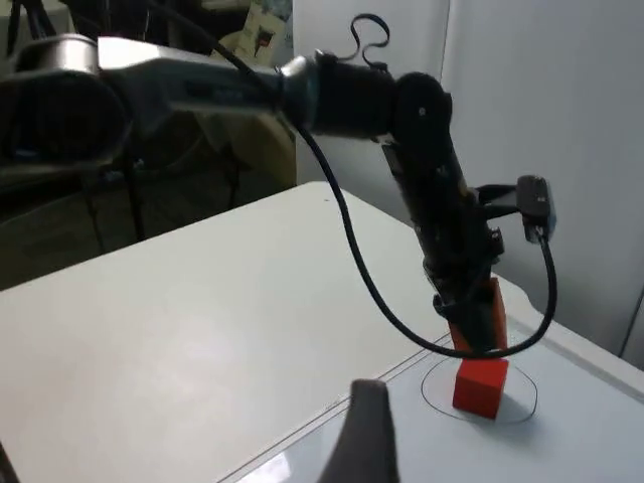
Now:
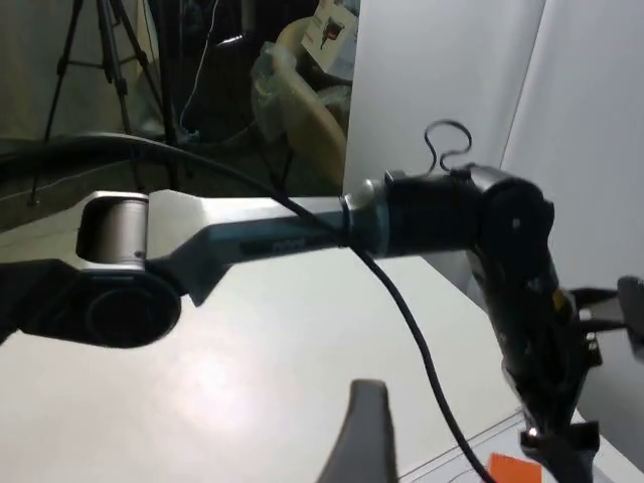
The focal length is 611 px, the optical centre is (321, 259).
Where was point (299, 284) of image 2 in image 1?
[271, 239]
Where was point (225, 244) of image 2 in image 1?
moved
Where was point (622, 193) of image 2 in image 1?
[542, 102]
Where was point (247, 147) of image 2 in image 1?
[193, 168]
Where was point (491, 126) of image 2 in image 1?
hidden
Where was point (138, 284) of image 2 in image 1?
moved
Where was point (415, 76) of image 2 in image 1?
[349, 43]
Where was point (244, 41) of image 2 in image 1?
hidden
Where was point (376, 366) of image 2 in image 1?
[353, 292]
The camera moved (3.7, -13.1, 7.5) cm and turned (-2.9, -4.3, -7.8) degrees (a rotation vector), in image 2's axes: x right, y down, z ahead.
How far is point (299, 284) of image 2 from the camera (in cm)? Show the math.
In image 1: (271, 239)
Lens distortion: small
With the camera's turn undone = (271, 239) rotated by (2.9, 4.3, 7.8) degrees = (322, 205)
Disparity in y = 205 - 284 = -79 px
Pixels from centre = 205 - 259 = -54 px
Depth = (focal length · move down - pixels from centre · move ahead) / disparity = (611 · (-13.1) - (-54) · 7.5) / (-79) = (-8004.1 - (-405)) / (-79) = -7599.1 / (-79) = 96.2 cm
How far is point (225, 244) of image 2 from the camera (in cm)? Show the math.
In image 1: it moved, so can't triangulate
Estimated depth ≈ 35.7 cm
